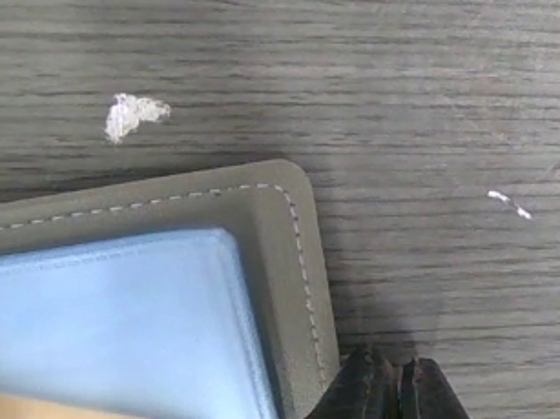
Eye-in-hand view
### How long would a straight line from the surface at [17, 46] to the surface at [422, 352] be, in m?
From the surface at [17, 46] to the surface at [422, 352] it is 0.086 m.

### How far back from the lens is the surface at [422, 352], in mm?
The distance between the lens and the surface at [422, 352] is 150 mm.

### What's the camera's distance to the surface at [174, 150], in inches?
From the lens, the surface at [174, 150] is about 5.2 in away.

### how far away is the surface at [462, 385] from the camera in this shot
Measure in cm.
The surface at [462, 385] has a depth from the camera of 15.3 cm.

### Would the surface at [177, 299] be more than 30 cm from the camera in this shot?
No.

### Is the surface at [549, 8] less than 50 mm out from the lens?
No.

